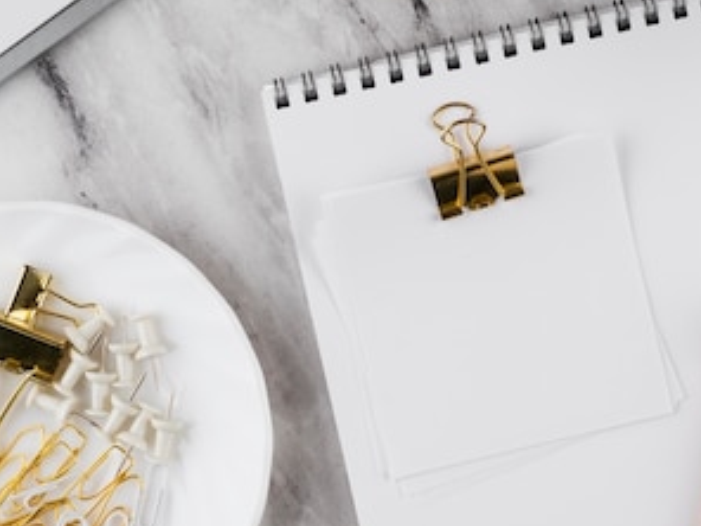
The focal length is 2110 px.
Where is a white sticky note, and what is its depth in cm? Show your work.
Position in the image: (496, 311)
Edge pixels: (344, 311), (647, 306)
Apparent size = sqrt((647 - 344)^2 + (311 - 306)^2) = 303 px
Physical size ≈ 8.7 cm
Depth = focal length * physical size / apparent size = 2110 * 8.7 / 303 = 60.6 cm
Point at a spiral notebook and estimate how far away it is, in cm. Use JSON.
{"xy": [562, 375], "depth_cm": 60.7}
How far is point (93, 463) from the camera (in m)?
0.60
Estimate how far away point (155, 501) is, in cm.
60.2
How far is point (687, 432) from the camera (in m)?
0.61
